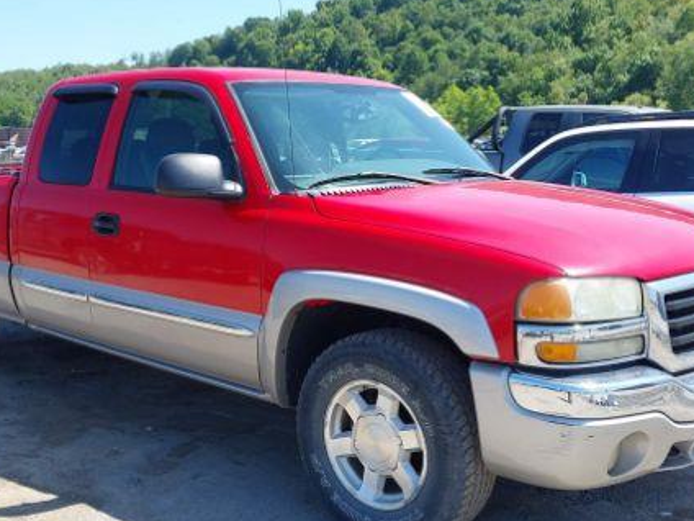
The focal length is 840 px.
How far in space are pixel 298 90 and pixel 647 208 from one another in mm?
1738

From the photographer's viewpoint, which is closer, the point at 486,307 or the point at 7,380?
the point at 486,307

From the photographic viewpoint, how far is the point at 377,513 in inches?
131

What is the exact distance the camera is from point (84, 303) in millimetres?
4453

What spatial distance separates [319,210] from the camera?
11.3 feet

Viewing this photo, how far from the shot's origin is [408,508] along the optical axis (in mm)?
3216

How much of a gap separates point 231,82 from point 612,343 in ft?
7.08

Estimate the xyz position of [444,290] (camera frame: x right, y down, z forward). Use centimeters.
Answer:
(35, 11, 301)

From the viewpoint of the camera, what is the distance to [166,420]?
484 cm

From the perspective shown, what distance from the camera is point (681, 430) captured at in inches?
118

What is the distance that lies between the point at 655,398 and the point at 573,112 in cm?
973

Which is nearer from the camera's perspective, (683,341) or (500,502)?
(683,341)

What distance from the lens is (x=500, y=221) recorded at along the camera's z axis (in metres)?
3.19

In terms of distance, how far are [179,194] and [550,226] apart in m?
1.53

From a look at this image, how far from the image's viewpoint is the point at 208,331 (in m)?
3.82

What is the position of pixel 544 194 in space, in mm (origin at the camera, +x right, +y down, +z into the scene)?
(893, -299, 3842)

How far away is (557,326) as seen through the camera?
9.35 feet

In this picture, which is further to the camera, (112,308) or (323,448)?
(112,308)

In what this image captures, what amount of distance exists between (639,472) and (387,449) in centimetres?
93

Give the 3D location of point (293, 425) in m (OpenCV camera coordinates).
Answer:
(-0.31, 0.95, 4.80)

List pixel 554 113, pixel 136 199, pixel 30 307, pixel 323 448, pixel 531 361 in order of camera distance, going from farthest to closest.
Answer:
pixel 554 113
pixel 30 307
pixel 136 199
pixel 323 448
pixel 531 361

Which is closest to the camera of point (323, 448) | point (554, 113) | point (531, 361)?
point (531, 361)

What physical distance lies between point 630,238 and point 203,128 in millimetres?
2020
